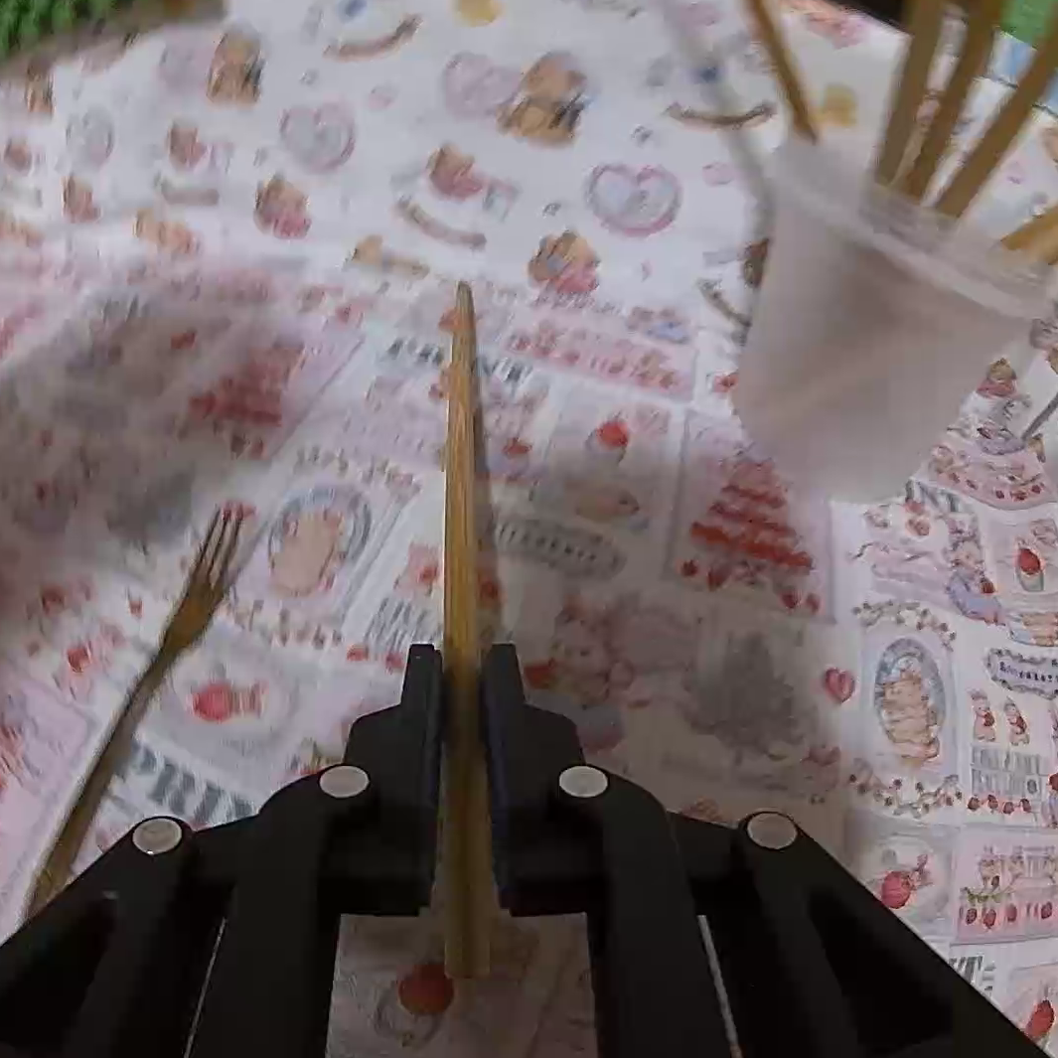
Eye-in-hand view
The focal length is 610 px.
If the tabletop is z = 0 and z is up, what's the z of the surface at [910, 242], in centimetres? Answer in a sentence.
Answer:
Its height is 9.3 cm.
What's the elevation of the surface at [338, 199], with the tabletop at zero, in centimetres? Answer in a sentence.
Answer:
It's 3.4 cm up.
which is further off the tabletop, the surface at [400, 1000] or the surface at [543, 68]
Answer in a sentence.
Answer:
The surface at [543, 68] is higher.
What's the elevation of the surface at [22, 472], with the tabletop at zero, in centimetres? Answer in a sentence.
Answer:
Its height is 0.0 cm.
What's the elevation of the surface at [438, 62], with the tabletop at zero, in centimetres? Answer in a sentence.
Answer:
Its height is 9.8 cm.
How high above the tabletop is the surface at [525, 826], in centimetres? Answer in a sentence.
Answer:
It's 5.5 cm up.
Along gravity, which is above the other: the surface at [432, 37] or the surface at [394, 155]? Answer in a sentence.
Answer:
The surface at [432, 37] is higher.
